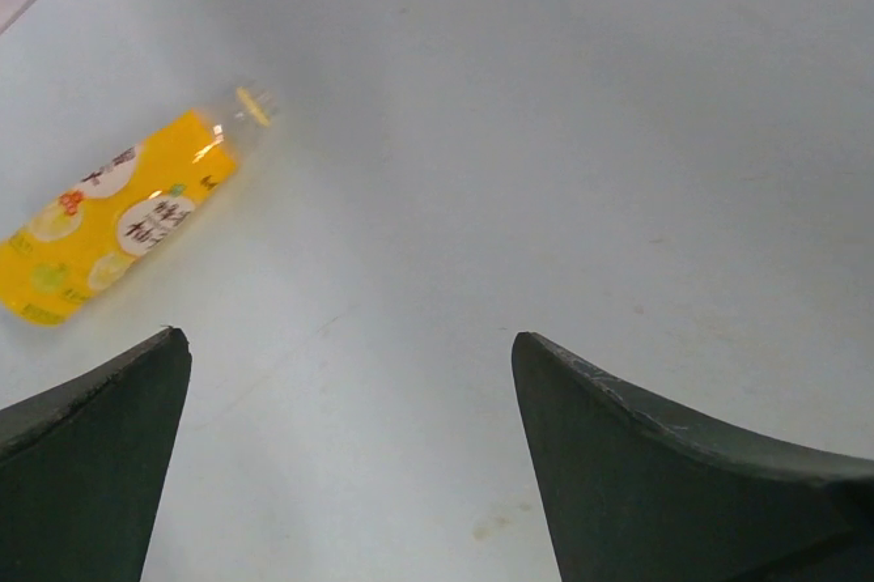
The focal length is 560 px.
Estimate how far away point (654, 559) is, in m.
0.077
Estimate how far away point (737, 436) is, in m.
0.081
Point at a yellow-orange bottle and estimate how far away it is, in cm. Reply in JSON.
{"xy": [51, 267], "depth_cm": 34.5}
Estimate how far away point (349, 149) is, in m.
0.362
